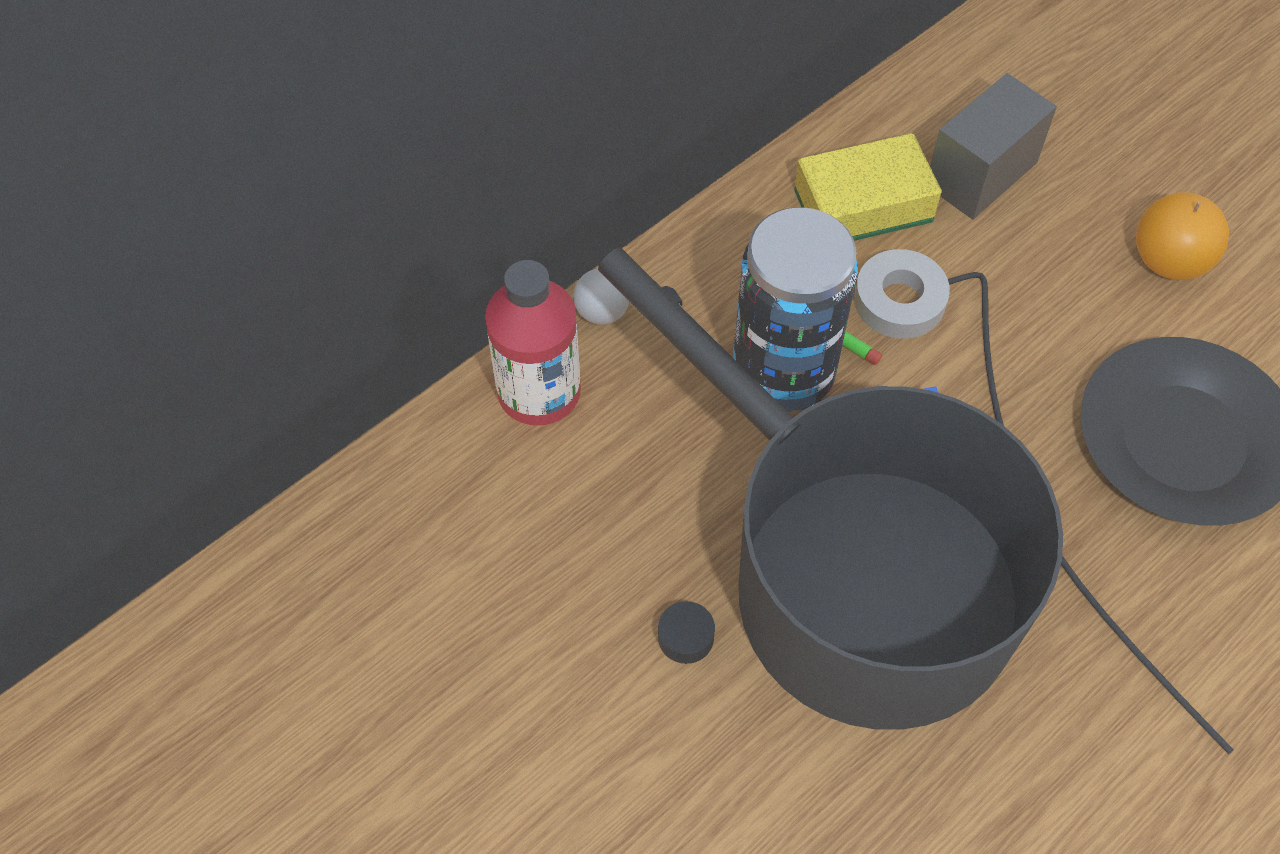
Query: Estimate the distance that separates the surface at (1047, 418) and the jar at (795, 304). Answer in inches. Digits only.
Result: 9.5
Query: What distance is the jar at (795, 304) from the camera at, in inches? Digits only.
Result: 39.7
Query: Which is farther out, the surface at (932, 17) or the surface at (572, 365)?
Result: surface at (932, 17)
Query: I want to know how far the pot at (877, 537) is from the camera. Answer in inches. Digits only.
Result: 42.1
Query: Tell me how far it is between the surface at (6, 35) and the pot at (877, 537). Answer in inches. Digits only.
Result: 27.0
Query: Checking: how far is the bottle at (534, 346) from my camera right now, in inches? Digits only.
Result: 40.6
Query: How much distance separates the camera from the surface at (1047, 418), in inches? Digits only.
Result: 44.2
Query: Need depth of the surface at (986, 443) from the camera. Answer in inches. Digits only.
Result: 39.7
